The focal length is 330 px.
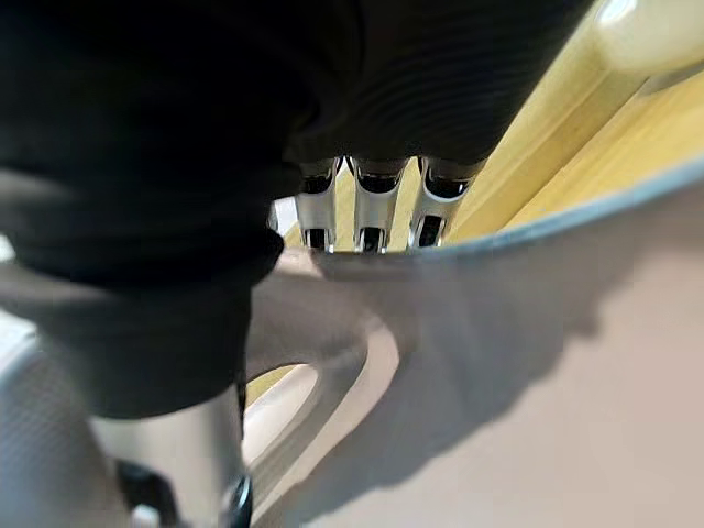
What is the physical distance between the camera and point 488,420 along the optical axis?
0.320 feet

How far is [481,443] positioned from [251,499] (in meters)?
0.063

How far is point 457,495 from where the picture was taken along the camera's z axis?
84 millimetres

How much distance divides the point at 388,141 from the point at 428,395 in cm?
7.8

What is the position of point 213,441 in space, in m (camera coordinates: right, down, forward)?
(-0.024, 0.031, 0.062)

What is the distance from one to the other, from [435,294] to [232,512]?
0.281 ft

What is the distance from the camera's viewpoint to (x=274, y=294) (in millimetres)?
107

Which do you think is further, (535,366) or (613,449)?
(535,366)

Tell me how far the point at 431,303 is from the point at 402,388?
31 millimetres

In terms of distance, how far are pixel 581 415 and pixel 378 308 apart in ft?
0.213

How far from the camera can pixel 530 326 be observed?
4.32 inches

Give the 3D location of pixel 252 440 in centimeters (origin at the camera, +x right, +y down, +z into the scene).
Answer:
(-3.4, 6.1, 12.3)

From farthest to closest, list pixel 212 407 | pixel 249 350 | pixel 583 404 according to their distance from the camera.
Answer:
pixel 249 350 > pixel 583 404 > pixel 212 407

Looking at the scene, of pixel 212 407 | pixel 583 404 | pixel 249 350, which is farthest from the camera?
pixel 249 350

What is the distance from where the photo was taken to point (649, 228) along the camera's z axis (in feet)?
0.353

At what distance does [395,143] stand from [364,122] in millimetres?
11

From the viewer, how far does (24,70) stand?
0.100 feet

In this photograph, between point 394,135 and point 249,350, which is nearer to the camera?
point 394,135

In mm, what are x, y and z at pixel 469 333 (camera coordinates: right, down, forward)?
(43, 20, 113)

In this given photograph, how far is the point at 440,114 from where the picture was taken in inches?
2.42

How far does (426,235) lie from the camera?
127 mm

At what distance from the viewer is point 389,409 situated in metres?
0.108
